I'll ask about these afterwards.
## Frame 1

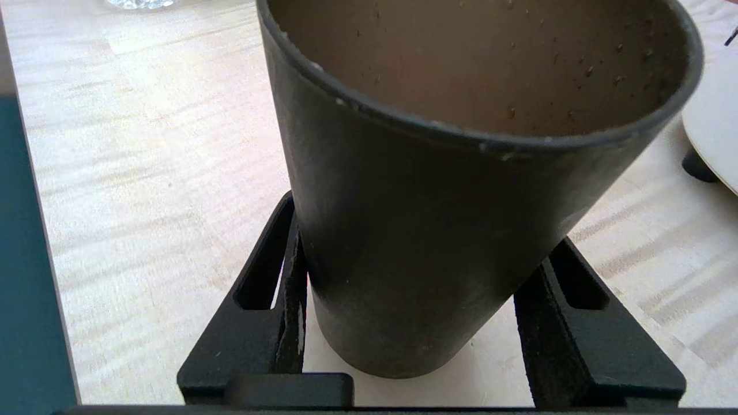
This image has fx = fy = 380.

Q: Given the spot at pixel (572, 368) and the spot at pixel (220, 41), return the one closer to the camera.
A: The spot at pixel (572, 368)
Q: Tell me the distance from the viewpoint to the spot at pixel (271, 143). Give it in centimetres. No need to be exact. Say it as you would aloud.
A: Twenty-one centimetres
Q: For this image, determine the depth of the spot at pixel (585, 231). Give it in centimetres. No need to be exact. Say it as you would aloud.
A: Eighteen centimetres
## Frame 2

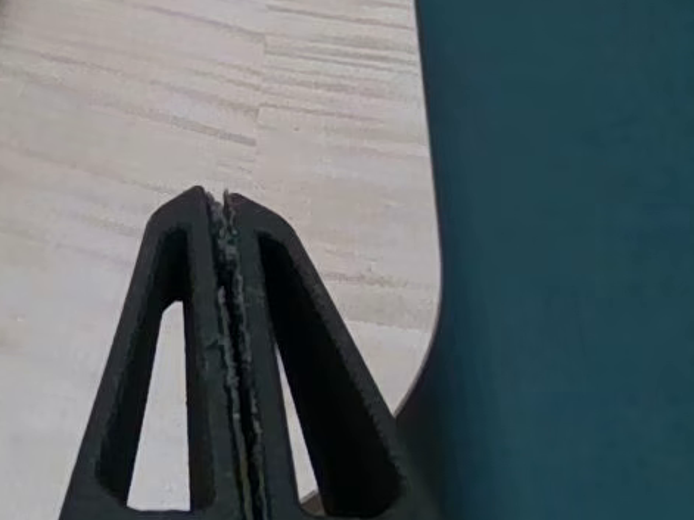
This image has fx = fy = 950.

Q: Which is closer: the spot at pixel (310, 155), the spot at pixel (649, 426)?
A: The spot at pixel (310, 155)
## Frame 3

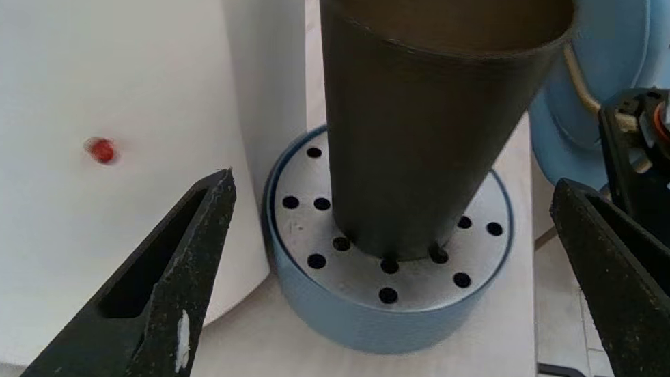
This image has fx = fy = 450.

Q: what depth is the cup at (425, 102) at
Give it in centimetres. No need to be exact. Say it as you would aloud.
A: Twelve centimetres
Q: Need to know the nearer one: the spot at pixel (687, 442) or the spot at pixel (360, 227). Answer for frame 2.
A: The spot at pixel (360, 227)
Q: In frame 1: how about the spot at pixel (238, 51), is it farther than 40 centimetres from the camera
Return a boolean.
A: False
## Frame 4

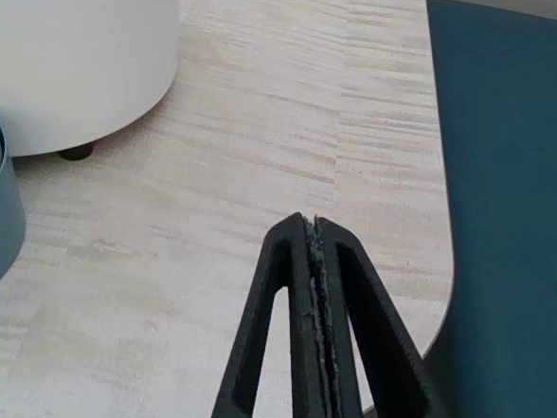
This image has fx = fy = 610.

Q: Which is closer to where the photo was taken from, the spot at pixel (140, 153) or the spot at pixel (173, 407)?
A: The spot at pixel (173, 407)
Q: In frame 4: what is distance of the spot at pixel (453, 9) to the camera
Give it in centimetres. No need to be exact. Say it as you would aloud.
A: One hundred eighteen centimetres
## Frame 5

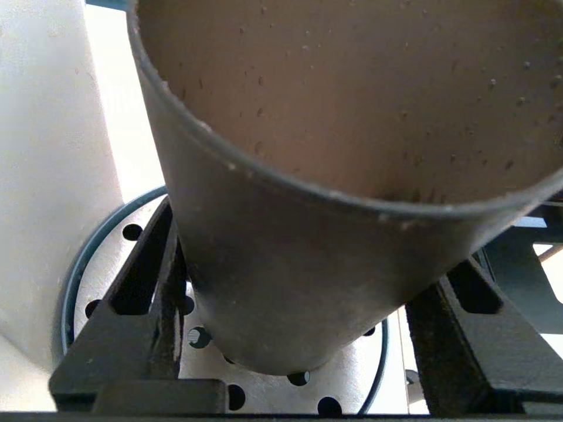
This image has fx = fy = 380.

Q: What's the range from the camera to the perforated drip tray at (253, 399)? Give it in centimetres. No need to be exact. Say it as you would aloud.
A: Thirteen centimetres
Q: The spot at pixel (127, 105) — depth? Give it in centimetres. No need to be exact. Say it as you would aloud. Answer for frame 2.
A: Thirty-five centimetres
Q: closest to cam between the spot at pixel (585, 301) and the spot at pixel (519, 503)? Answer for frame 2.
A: The spot at pixel (519, 503)
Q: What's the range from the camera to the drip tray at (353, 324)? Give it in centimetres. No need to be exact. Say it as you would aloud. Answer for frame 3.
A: Twenty centimetres
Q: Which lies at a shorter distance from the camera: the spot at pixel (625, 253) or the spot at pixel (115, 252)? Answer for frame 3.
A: The spot at pixel (625, 253)
